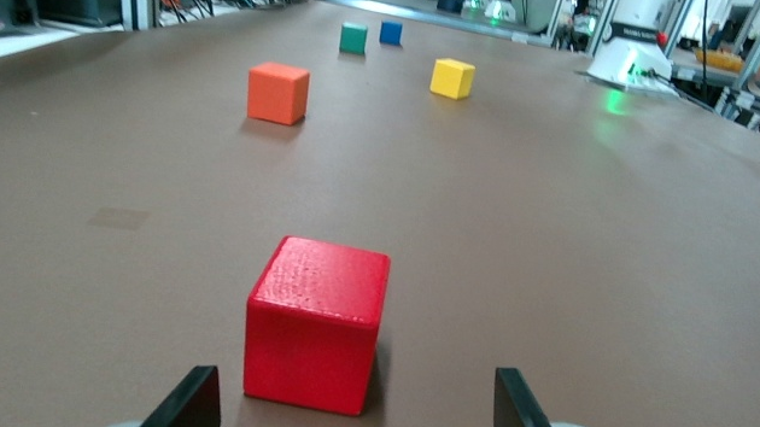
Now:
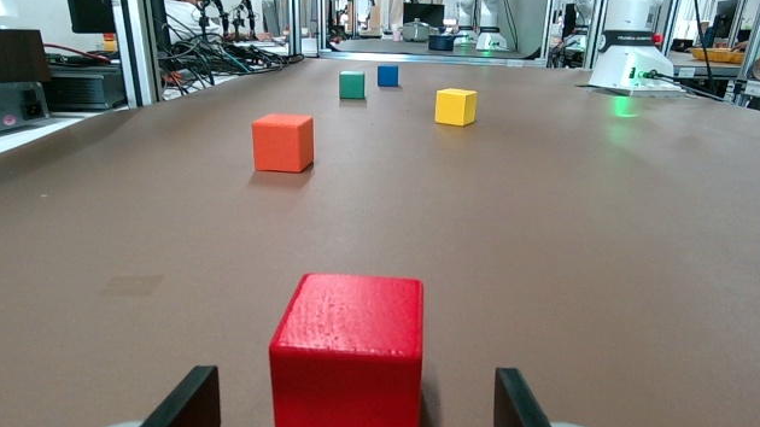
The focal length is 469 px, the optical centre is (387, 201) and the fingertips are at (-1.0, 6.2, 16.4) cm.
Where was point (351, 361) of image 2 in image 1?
[317, 321]
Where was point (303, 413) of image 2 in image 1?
[269, 358]
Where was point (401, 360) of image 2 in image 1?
[360, 325]
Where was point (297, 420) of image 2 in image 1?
[263, 363]
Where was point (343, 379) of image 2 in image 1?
[308, 335]
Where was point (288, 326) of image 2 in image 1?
[266, 283]
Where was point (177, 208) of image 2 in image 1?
[168, 145]
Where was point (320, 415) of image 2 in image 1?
[284, 362]
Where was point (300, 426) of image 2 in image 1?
[266, 369]
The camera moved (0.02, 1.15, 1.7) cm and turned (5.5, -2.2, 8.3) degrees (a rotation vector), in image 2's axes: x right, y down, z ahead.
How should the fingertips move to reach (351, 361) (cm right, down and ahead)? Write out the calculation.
Same point in image 1: (317, 321)
Lens distortion: small
With the camera's turn undone = (317, 321) rotated by (-5.5, 2.2, -8.3) degrees = (355, 377)
Disparity in y = 377 − 361 = 16 px
Pixels from centre = 377 − 201 = 176 px
Depth = (focal length × move down − pixels from centre × move ahead) ÷ disparity = (469 × 1.15 − 176 × 1.7) ÷ 16 = (539.35 − 299.2) ÷ 16 = 240.15 ÷ 16 = 15.0 cm
Right of the camera = (x − centre x) × depth ÷ focal length = (351 − 387) × 15.0 ÷ 469 = -1.2 cm
Down from the camera = (y − centre y) × depth ÷ focal length = (361 − 201) × 15.0 ÷ 469 = 5.1 cm
From the fingertips = (right, down, depth) − fingertips = (-1.2, 5.1, 15.0) − (-1.0, 6.2, 16.4) = (-0.2, -1.1, -1.4) cm
Is that point where the fingertips would close? maybe
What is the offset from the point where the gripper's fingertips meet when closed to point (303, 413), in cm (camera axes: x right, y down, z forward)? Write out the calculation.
Same point in image 1: (269, 358)
Lens distortion: small, but there's too little parallax to triangulate reliably
Depth ≈ 15.2 cm
Right of the camera = (x − centre x) × depth ÷ focal length = (303 − 387) × 15.2 ÷ 469 = -2.7 cm
Down from the camera = (y − centre y) × depth ÷ focal length = (413 − 201) × 15.2 ÷ 469 = 6.9 cm
From the fingertips = (right, down, depth) − fingertips = (-2.7, 6.9, 15.2) − (-1.0, 6.2, 16.4) = (-1.7, 0.7, -1.2) cm
Is that point where the fingertips would close? yes
